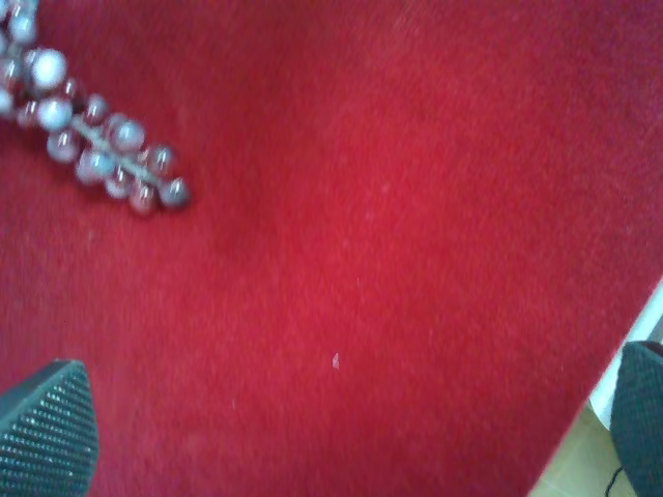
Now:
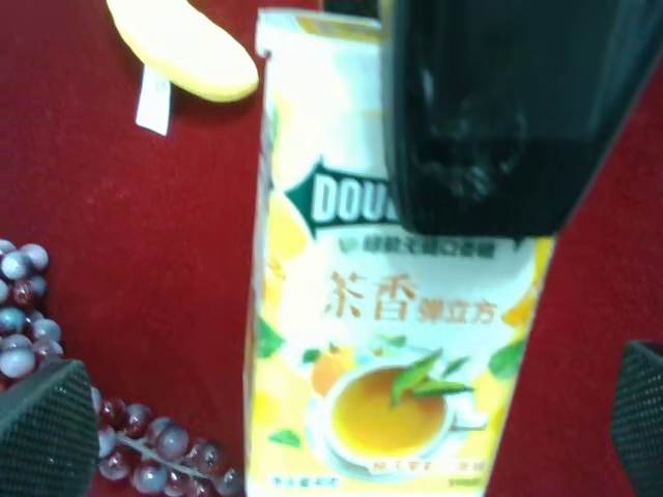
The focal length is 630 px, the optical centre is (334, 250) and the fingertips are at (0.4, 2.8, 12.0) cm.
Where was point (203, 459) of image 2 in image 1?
[155, 159]
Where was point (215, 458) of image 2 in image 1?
[167, 161]
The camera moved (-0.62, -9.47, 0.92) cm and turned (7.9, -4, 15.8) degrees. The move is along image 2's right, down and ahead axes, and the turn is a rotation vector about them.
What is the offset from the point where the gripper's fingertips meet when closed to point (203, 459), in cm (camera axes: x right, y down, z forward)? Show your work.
In image 1: (155, 159)
Lens distortion: small
With the camera's turn undone = (155, 159) rotated by (-7.9, 4, -15.8) degrees = (196, 291)
Disparity in y = 291 - 459 = -168 px
Pixels from centre = 291 - 250 = 41 px
Depth = (focal length × move down - pixels from centre × move ahead) / disparity = (630 × (-9.47) - 41 × 0.92) / (-168) = (-5966.1 - 37.72) / (-168) = -6003.82 / (-168) = 35.7 cm
Right of the camera = (x - centre x) × depth / focal length = (203 - 334) × 35.7 / 630 = -7.4 cm
Down from the camera = (y - centre y) × depth / focal length = (459 - 250) × 35.7 / 630 = 11.8 cm
From the fingertips = (right, down, depth) - fingertips = (-7.4, 11.8, 35.7) - (0.4, 2.8, 12.0) = (-7.8, 9.0, 23.7) cm
If I closed now, would that point be between the fingertips? no
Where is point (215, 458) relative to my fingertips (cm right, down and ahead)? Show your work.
In image 1: (167, 161)
Lens distortion: small
With the camera's turn undone = (167, 161) rotated by (-7.9, 4, -15.8) degrees = (208, 290)
Disparity in y = 290 - 458 = -168 px
Pixels from centre = 290 - 250 = 40 px
Depth = (focal length × move down - pixels from centre × move ahead) / disparity = (630 × (-9.47) - 40 × 0.92) / (-168) = (-5966.1 - 36.8) / (-168) = -6002.9 / (-168) = 35.7 cm
Right of the camera = (x - centre x) × depth / focal length = (215 - 334) × 35.7 / 630 = -6.7 cm
Down from the camera = (y - centre y) × depth / focal length = (458 - 250) × 35.7 / 630 = 11.8 cm
From the fingertips = (right, down, depth) - fingertips = (-6.7, 11.8, 35.7) - (0.4, 2.8, 12.0) = (-7.1, 9.0, 23.7) cm
If I closed now, would that point be between the fingertips? no
